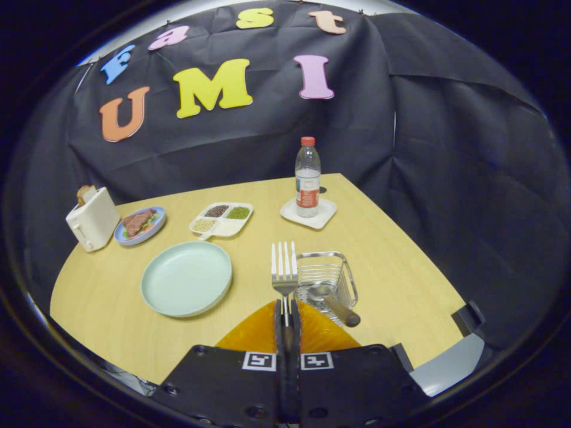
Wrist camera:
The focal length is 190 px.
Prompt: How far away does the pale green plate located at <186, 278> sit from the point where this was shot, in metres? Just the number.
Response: 0.328

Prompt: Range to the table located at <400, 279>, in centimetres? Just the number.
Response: 28.9

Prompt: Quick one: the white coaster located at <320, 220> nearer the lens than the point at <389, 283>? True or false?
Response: False.

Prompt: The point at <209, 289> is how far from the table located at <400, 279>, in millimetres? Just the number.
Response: 355

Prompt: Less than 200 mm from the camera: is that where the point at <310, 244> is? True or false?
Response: False.

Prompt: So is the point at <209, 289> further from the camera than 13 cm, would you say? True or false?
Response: True.

